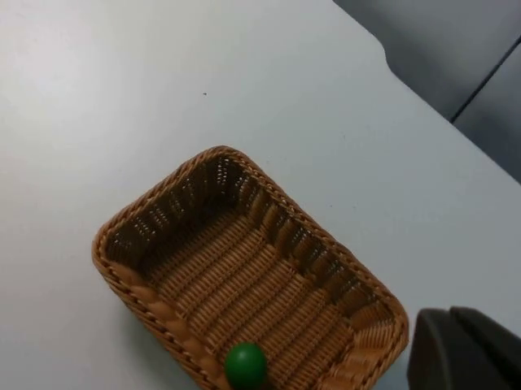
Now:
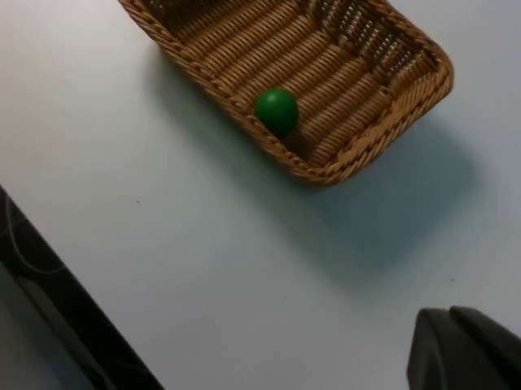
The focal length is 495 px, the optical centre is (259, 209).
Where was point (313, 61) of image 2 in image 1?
[280, 293]
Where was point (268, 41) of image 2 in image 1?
[237, 274]
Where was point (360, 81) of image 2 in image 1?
[323, 313]
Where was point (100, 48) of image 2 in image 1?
[77, 290]
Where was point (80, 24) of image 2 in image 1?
[58, 265]
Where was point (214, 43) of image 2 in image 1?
[187, 281]
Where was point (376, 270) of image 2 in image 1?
out of view
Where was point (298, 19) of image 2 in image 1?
[266, 248]
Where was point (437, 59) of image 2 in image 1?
[393, 312]
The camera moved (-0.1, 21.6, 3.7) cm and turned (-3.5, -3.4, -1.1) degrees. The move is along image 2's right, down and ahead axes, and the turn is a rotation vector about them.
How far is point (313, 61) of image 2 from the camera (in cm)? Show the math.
In image 1: (280, 293)
Lens distortion: small
With the camera's turn undone = (280, 293) rotated by (3.5, 3.4, 1.1) degrees = (308, 263)
Shift in y = 263 − 61 = 202 px
Pixels from centre = 263 − 209 = 54 px
Depth = (focal length × move down − pixels from centre × move ahead) ÷ shift = (495 × 21.6 − 54 × 3.7) ÷ 202 = (10692 − 199.8) ÷ 202 = 10492.2 ÷ 202 = 51.9 cm
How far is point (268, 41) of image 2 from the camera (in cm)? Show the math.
In image 1: (237, 274)
Lens distortion: small
With the camera's turn undone = (237, 274) rotated by (3.5, 3.4, 1.1) degrees = (265, 243)
Shift in y = 243 − 41 = 202 px
Pixels from centre = 243 − 209 = 34 px
Depth = (focal length × move down − pixels from centre × move ahead) ÷ shift = (495 × 21.6 − 34 × 3.7) ÷ 202 = (10692 − 125.8) ÷ 202 = 10566.2 ÷ 202 = 52.3 cm
